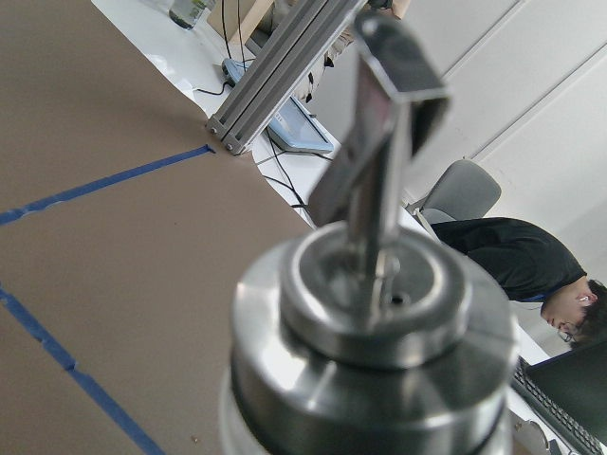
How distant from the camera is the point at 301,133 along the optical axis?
3.528 ft

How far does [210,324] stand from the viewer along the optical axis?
16.33 inches

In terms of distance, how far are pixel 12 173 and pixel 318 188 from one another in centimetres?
35.2

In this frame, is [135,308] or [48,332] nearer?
[48,332]

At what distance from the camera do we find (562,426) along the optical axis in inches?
39.71

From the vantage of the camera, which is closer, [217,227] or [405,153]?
[405,153]

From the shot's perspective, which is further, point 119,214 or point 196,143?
point 196,143

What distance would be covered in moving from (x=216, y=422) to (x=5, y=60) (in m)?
0.430

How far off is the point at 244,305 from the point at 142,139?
45.0cm

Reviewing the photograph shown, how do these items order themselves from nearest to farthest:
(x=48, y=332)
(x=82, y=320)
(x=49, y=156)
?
(x=48, y=332), (x=82, y=320), (x=49, y=156)

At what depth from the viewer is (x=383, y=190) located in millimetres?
112

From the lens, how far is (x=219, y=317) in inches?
16.89

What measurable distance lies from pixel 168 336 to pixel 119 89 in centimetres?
35.2

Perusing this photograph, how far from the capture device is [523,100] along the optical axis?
7.223 ft

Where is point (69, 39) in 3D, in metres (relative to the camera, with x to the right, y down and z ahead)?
(-0.304, -0.242, 0.565)

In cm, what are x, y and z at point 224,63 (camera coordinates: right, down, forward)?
(-19.7, -40.0, 107.5)

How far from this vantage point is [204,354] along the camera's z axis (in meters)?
0.389

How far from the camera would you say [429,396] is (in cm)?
11.7

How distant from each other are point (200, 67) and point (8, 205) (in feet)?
2.463

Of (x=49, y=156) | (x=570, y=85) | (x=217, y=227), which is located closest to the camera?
(x=49, y=156)

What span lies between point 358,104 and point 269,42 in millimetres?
501

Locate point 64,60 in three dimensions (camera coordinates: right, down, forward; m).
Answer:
(-0.291, -0.201, 0.528)

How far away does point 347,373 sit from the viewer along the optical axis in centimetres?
12.0
